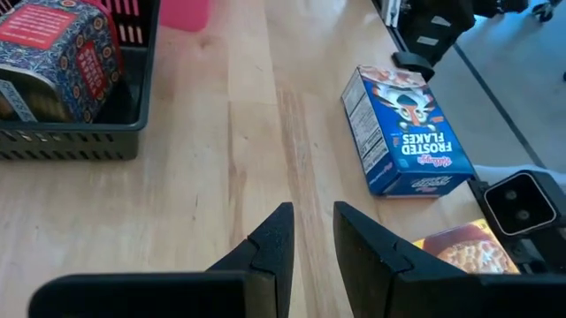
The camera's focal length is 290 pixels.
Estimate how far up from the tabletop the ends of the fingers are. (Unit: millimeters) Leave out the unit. 94
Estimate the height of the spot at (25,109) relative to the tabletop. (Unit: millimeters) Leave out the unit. 34
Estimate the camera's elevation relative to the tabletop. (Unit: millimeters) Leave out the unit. 189
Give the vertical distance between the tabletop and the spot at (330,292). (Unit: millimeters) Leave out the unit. 0
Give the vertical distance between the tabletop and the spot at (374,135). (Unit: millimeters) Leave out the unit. 31
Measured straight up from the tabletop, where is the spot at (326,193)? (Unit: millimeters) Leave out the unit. 0
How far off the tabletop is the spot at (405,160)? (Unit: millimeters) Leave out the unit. 40
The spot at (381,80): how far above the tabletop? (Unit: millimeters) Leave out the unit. 44
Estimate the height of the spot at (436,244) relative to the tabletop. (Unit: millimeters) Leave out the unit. 41
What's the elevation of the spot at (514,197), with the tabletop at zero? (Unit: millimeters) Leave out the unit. 33
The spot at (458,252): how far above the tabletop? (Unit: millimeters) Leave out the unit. 42
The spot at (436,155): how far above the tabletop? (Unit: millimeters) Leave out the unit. 42
